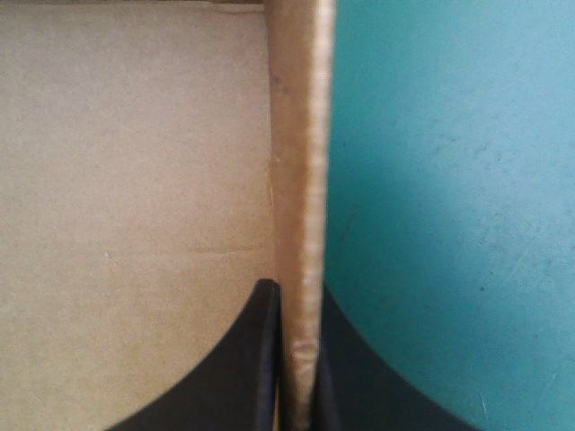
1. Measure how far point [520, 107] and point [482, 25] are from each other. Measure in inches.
It comes to 2 in.
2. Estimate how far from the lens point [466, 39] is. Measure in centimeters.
25 cm, roughly.
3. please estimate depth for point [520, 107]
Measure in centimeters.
The depth is 24 cm.
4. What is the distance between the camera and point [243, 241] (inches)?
About 7 in.
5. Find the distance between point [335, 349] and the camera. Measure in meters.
Close to 0.08 m.
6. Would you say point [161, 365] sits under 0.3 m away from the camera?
Yep.
